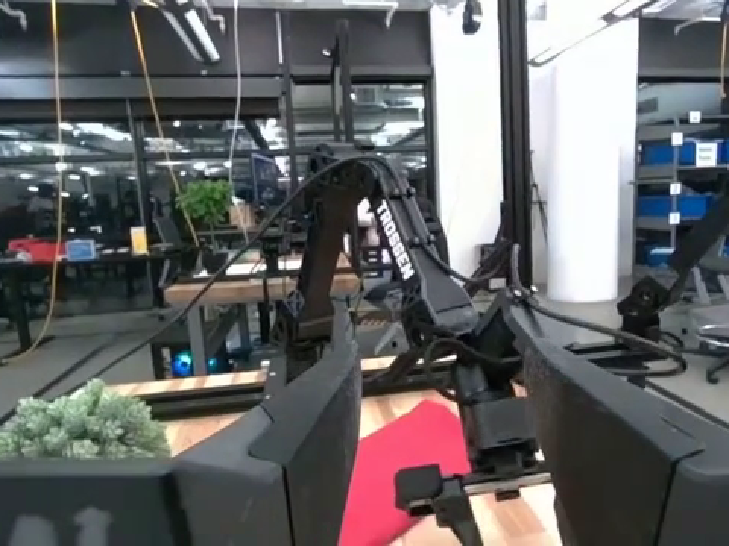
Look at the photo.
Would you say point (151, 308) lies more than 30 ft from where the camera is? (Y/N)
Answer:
N.
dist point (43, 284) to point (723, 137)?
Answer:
21.1 ft.
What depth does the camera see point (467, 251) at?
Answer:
14.9 ft.
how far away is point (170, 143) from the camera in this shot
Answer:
13.9 ft.
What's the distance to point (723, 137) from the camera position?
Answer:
15.5 ft.
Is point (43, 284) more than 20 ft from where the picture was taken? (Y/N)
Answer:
N.
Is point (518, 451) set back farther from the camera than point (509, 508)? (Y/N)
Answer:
N.
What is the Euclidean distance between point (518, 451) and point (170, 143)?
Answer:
14.5 ft.
